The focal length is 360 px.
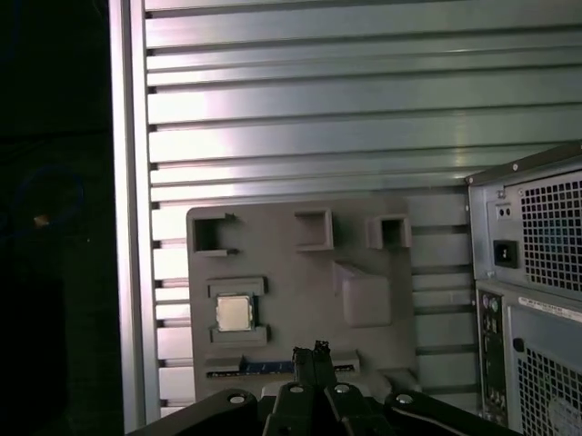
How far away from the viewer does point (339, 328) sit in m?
0.353

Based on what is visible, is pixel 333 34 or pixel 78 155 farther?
pixel 78 155

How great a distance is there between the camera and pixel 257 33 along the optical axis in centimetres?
37.2

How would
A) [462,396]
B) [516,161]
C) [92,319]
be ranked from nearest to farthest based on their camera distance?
[516,161] → [462,396] → [92,319]

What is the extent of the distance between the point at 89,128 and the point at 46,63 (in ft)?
0.944

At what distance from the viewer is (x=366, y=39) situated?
1.214 feet

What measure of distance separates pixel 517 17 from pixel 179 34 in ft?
1.154

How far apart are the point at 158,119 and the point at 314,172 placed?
0.558 feet

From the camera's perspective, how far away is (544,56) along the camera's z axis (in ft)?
1.201

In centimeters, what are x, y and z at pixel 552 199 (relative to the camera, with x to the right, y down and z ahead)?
(18.8, -1.7, 25.6)

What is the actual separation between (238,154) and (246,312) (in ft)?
0.518

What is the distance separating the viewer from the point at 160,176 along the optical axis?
36.9 cm

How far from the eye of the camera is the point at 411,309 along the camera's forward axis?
0.355 m

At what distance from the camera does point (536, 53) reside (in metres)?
0.366

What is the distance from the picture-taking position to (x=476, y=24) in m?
0.368

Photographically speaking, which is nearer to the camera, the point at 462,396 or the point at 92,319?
the point at 462,396

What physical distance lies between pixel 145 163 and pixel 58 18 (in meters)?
1.310

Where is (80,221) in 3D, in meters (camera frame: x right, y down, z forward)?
(-0.731, -0.005, 1.236)

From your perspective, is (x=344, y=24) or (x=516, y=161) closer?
(x=516, y=161)

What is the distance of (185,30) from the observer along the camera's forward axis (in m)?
0.373

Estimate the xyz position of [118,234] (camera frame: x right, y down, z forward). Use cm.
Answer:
(-17.7, 1.3, 36.7)

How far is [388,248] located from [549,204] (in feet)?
0.454

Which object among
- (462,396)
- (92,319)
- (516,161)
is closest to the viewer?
(516,161)
